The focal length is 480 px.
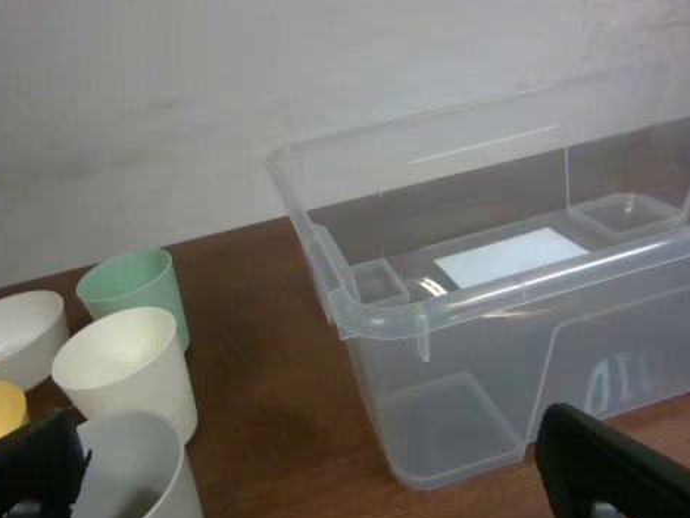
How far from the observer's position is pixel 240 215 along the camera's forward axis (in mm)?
608

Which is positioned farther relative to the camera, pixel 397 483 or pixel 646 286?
pixel 397 483

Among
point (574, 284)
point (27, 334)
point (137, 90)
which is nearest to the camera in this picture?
point (574, 284)

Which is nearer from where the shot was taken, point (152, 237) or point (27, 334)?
point (27, 334)

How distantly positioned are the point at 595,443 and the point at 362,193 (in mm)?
372

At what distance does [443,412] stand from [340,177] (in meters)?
0.245

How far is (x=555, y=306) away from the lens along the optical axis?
8.55 inches

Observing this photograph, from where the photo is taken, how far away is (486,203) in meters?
0.484

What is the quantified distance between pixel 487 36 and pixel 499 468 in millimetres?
518

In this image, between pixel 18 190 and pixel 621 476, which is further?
pixel 18 190

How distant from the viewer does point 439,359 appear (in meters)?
0.214

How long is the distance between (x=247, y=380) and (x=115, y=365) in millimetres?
99

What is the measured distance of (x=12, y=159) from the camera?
0.505 meters

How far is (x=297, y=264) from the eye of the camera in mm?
510

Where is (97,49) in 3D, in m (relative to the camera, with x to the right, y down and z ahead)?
(-0.262, -0.222, 0.488)

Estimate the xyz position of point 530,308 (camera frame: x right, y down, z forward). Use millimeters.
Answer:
(80, 21, 212)

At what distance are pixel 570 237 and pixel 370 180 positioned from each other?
0.202 m

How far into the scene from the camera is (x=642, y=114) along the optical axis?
48.2 cm

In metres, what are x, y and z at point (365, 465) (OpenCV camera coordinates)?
(0.012, 0.124, 0.287)

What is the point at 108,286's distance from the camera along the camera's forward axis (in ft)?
1.248

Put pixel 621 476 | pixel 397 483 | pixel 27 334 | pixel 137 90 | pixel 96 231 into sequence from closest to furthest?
pixel 621 476 < pixel 397 483 < pixel 27 334 < pixel 137 90 < pixel 96 231

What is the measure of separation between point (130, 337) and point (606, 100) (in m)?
0.468

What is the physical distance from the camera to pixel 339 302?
0.644ft
